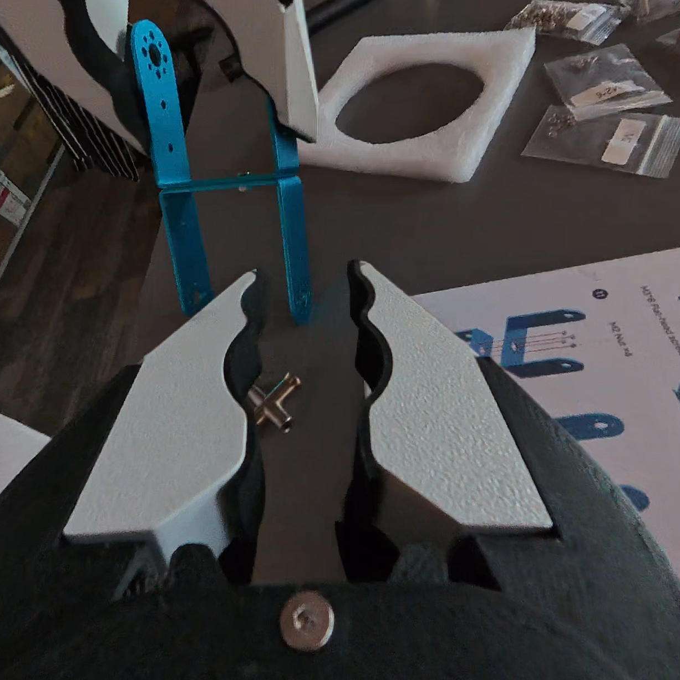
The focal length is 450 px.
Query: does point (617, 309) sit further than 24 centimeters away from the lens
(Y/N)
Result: N
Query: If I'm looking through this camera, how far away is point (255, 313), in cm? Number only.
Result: 12.2
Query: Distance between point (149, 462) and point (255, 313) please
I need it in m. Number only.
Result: 0.057
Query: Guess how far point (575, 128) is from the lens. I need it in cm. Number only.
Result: 22.5
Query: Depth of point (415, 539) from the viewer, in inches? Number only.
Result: 2.9
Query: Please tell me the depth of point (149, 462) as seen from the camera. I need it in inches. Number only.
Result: 2.9
